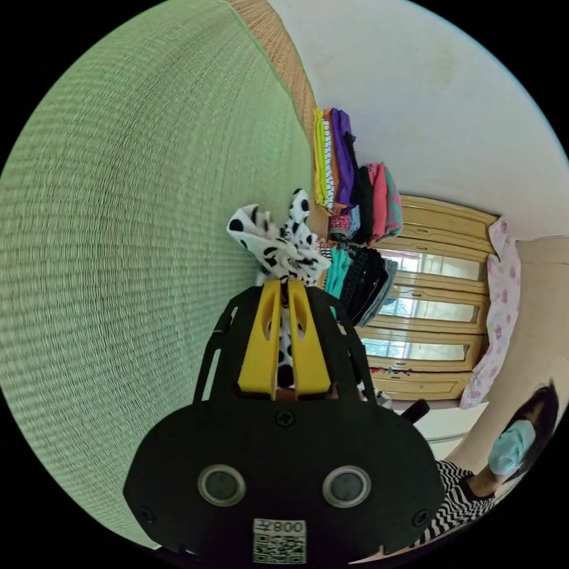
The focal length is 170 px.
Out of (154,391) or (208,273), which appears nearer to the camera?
(154,391)

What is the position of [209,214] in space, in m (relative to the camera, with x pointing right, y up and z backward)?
(-0.067, 0.064, -0.142)

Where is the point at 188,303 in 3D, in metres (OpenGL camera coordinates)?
(-0.080, -0.015, -0.132)

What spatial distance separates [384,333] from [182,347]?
1438mm

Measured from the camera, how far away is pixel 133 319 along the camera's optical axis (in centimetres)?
8.6

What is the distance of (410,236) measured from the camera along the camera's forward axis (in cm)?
104.6

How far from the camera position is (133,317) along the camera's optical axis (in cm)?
8.7

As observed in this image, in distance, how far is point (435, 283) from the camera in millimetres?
1031

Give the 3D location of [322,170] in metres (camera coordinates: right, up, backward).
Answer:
(0.122, 0.372, -0.491)

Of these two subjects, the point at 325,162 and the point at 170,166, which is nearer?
the point at 170,166

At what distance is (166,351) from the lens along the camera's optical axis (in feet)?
0.370

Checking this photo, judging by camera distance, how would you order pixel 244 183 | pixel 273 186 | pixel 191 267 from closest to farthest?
1. pixel 191 267
2. pixel 244 183
3. pixel 273 186

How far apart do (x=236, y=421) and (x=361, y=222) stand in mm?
944

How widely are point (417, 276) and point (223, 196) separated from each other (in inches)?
55.23

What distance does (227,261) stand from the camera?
175mm

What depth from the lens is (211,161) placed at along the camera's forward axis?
12.9 cm

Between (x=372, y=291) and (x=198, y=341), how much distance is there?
31.74 inches

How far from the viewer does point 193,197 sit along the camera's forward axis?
0.121 m

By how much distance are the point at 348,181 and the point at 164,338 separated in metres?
0.601

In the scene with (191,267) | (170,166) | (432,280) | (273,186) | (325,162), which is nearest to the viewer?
(170,166)

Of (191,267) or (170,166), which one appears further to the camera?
(191,267)

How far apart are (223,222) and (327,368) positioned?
0.157 m

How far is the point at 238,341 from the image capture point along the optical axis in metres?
0.078
